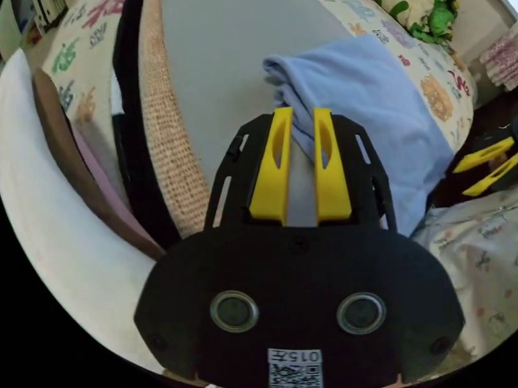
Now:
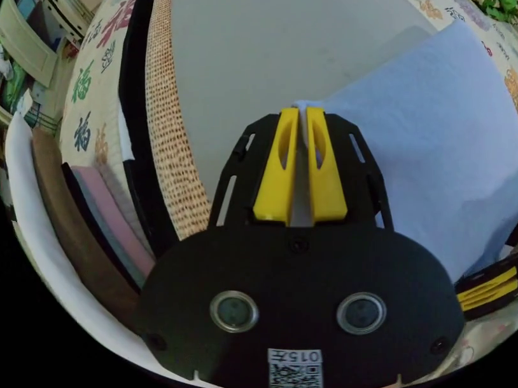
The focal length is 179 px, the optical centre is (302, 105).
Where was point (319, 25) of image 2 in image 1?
[273, 34]
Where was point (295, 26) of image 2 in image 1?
[257, 33]
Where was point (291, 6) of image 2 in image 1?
[255, 19]
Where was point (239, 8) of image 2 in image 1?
[218, 15]
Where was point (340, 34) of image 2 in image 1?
[287, 41]
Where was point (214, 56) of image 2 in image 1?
[199, 45]
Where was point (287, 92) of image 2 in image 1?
[250, 71]
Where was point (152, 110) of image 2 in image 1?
[145, 77]
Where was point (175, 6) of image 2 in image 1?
[165, 4]
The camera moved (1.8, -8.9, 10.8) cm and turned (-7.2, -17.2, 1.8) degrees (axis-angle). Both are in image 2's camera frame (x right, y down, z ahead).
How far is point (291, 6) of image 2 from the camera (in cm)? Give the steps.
Match in image 1: (255, 19)
Lens distortion: too large to triangulate
Estimated depth ≈ 29.3 cm
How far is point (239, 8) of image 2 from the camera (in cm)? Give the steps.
Match in image 1: (218, 15)
Lens distortion: too large to triangulate
Estimated depth ≈ 28.9 cm
